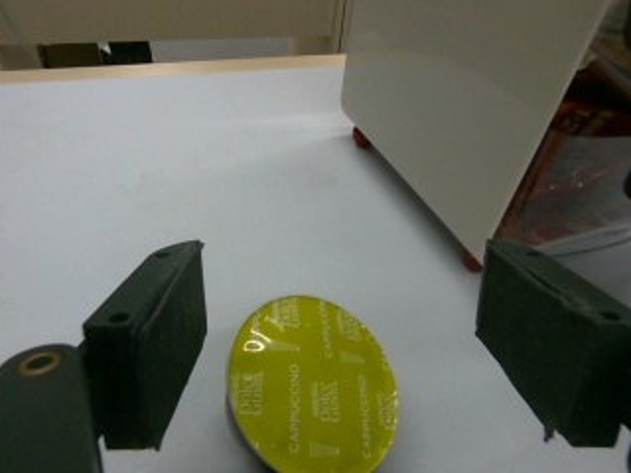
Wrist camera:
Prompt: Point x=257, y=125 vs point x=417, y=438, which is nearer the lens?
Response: point x=417, y=438

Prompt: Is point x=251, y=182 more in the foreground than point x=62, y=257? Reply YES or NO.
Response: NO

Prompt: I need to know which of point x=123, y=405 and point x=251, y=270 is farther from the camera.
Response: point x=251, y=270

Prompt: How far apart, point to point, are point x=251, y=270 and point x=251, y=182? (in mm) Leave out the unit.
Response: 72

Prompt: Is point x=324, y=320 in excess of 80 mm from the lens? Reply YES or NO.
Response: YES

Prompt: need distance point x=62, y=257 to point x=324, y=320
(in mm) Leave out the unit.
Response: 133

